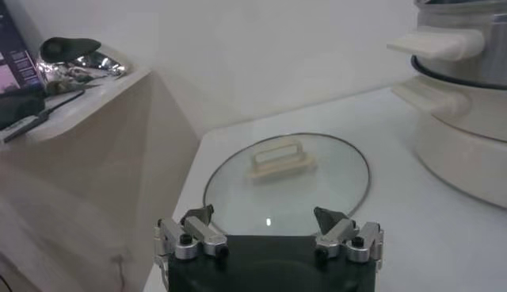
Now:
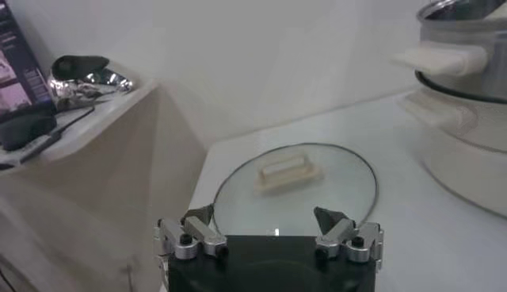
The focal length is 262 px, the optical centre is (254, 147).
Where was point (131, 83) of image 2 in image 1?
[123, 68]
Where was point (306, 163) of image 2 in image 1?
[300, 152]
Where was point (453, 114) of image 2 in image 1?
[448, 101]
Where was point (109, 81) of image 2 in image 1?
[101, 65]
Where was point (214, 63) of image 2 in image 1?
[209, 49]
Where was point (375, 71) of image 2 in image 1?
[372, 62]
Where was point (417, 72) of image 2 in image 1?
[412, 59]
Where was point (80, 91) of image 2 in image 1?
[70, 75]
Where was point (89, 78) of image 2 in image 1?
[79, 61]
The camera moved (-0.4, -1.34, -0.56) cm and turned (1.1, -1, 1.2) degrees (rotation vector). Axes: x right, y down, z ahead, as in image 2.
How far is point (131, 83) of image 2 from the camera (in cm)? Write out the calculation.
Same point in image 1: (123, 68)
Lens distortion: small
Corrected for the turn = (123, 68) rotated by (-1.1, 1, -1.2) degrees = (128, 77)
Disparity in y = 77 - 83 = -6 px, too small to triangulate
Estimated depth ≈ 59.6 cm
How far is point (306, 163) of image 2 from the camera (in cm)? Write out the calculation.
Same point in image 1: (300, 152)
Lens distortion: small
Corrected for the turn = (300, 152) rotated by (-1.1, 1, -1.2) degrees = (305, 156)
Disparity in y = 156 - 163 = -7 px, too small to triangulate
Estimated depth ≈ 43.0 cm
